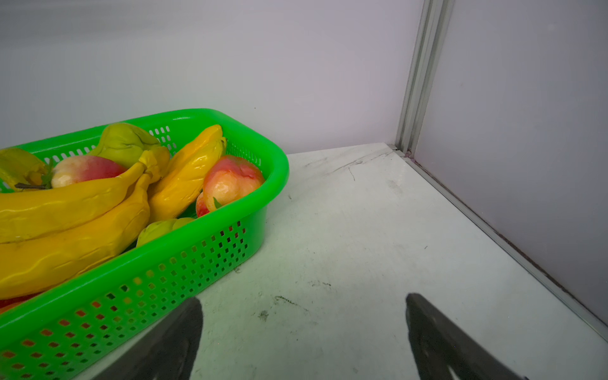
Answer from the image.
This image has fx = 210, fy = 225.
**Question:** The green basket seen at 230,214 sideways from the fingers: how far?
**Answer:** It's 1.8 in to the left.

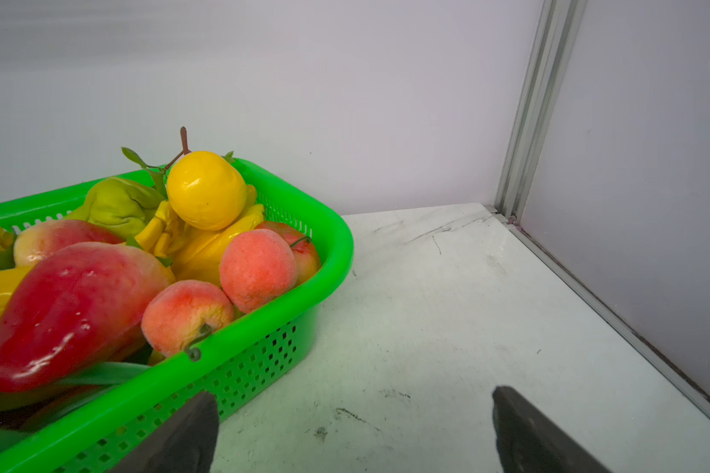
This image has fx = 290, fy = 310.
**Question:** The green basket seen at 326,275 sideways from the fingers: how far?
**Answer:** It's 0.5 in to the left.

